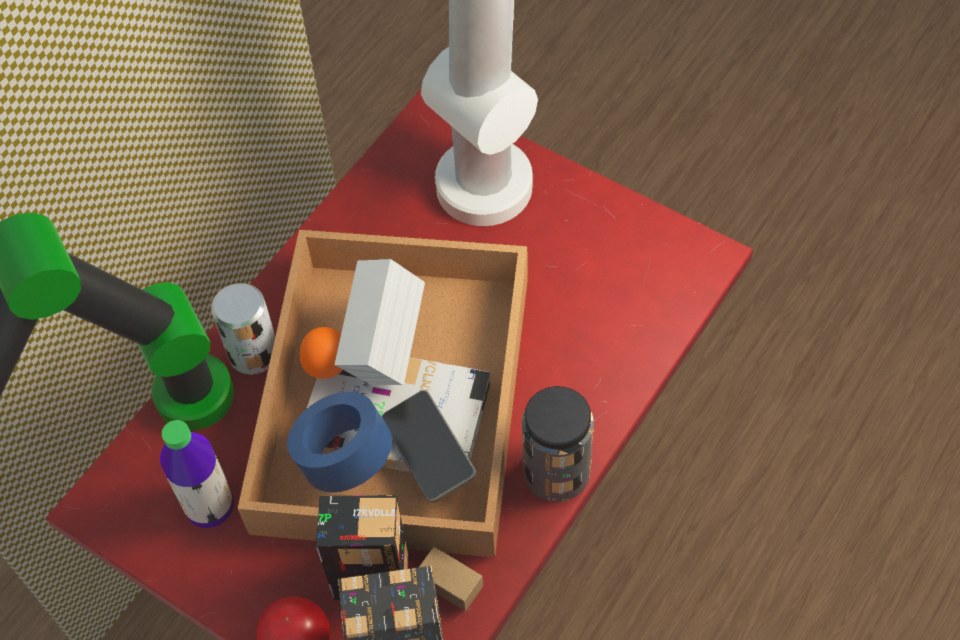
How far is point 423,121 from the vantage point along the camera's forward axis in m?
2.086

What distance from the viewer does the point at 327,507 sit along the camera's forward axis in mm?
1594

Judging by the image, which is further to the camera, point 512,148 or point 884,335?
point 884,335

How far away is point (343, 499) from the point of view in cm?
159.8

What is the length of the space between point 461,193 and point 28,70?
58.3 cm

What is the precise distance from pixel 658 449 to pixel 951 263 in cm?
74.0

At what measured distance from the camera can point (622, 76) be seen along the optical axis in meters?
3.228

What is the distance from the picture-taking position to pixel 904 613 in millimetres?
2551

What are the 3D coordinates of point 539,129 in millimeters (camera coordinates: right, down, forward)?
(130, -415, 3158)

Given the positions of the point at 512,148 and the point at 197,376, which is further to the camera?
the point at 512,148

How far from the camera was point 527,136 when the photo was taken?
314.9 cm

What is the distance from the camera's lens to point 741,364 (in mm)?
2829

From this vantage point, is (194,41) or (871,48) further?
(871,48)

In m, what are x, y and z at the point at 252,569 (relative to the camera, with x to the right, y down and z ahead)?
(-0.272, 0.298, 1.731)

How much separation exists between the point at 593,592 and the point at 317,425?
99.9 cm

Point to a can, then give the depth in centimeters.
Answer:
(244, 327), 177.4 centimeters

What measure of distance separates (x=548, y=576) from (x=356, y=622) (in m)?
1.142

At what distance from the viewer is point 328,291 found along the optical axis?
6.344ft
